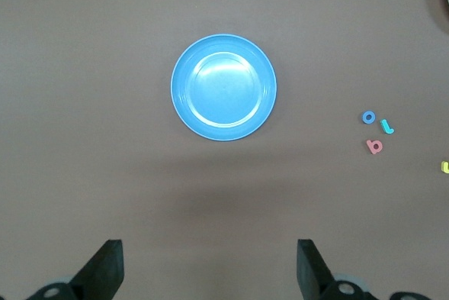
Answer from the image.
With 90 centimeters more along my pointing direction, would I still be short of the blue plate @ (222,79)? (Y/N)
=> N.
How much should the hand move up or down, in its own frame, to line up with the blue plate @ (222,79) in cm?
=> Up by 13.1 centimeters.
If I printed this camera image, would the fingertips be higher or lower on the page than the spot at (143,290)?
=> Higher.
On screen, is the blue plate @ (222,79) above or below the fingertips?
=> Above.
